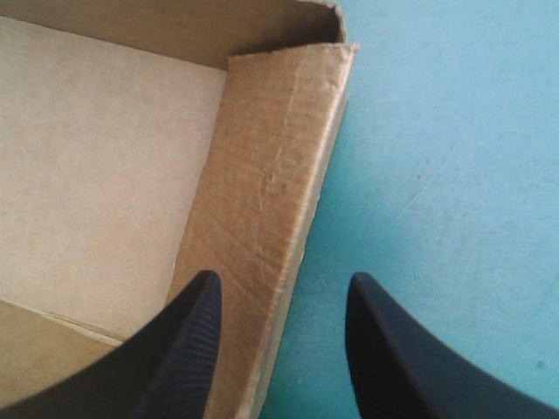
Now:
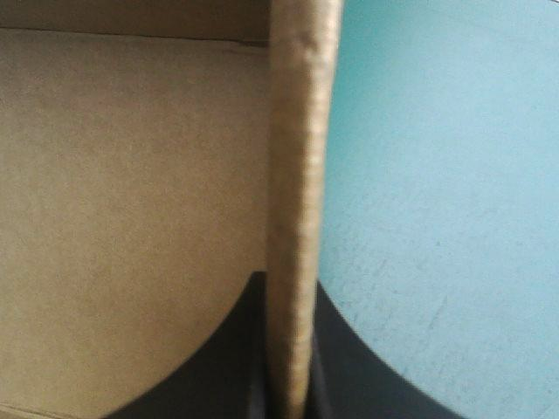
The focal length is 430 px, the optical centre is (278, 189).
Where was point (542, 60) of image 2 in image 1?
out of view
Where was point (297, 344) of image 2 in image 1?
moved
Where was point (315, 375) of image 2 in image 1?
on the gripper
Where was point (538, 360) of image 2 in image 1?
[406, 143]
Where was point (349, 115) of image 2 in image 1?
out of view
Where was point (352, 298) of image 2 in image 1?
[194, 120]
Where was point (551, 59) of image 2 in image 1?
out of view
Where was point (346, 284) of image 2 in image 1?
[184, 105]
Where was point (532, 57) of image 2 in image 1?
out of view
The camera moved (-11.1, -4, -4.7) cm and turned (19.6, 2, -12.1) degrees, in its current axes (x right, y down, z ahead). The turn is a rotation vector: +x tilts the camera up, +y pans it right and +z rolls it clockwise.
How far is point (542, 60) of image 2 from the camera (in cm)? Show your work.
Same point in image 1: out of view, so can't triangulate
Estimated depth ≈ 35.8 cm
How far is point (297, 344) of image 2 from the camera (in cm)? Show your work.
Same point in image 1: it moved, so can't triangulate
Estimated depth ≈ 7.4 cm
